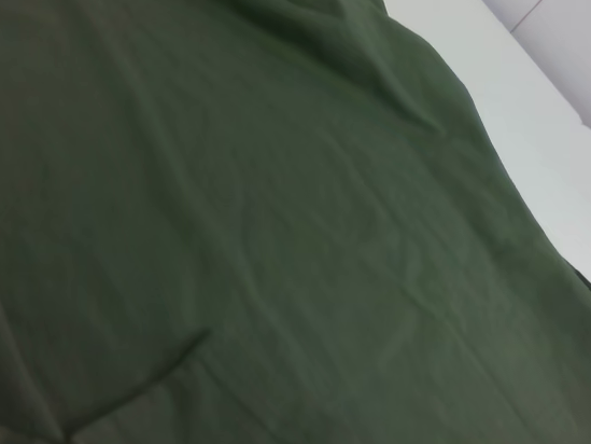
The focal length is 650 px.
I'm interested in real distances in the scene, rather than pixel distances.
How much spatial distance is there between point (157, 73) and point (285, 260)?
0.117 meters

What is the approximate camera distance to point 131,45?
0.330m

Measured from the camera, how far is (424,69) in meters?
0.492

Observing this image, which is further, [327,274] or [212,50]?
[212,50]

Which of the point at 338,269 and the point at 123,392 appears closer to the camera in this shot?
the point at 123,392

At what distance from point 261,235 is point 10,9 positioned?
148 millimetres

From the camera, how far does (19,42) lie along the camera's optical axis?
0.918 ft

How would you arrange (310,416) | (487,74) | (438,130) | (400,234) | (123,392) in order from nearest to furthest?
1. (123,392)
2. (310,416)
3. (400,234)
4. (438,130)
5. (487,74)

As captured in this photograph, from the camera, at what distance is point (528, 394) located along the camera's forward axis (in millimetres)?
335

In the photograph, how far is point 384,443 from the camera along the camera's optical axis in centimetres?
25.1

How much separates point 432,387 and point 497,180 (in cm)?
22.2

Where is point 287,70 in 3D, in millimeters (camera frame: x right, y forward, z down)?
(-5, 419, -96)

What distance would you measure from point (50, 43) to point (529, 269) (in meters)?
0.309

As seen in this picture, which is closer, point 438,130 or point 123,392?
point 123,392

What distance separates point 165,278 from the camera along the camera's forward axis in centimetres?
24.1

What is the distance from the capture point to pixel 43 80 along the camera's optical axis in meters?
0.273

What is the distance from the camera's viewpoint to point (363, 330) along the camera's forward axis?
0.955 feet

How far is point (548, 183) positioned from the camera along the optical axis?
593 millimetres

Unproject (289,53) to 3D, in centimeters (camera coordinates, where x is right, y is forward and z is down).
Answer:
(-0.4, 43.6, -11.1)

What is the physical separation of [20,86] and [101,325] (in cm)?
11.1

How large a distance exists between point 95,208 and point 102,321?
50 millimetres

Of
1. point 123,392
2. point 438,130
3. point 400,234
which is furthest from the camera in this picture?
point 438,130

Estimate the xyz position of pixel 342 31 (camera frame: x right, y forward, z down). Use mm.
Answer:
(31, 443, -126)
